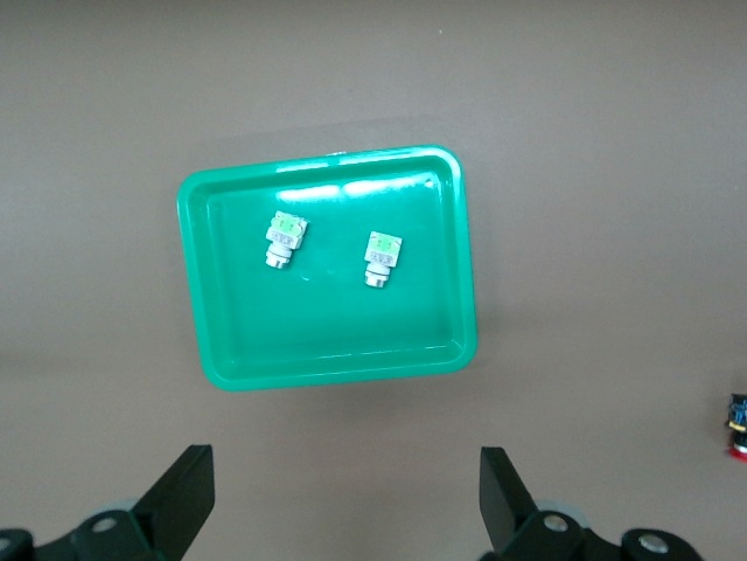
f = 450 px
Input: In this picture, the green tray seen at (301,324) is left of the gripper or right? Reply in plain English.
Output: I'm going with left.
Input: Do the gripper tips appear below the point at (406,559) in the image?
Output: No.
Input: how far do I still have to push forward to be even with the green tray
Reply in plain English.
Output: About 400 millimeters, forward only.
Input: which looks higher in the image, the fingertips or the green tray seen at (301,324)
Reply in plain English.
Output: In the image, the green tray seen at (301,324) appears higher than the fingertips.
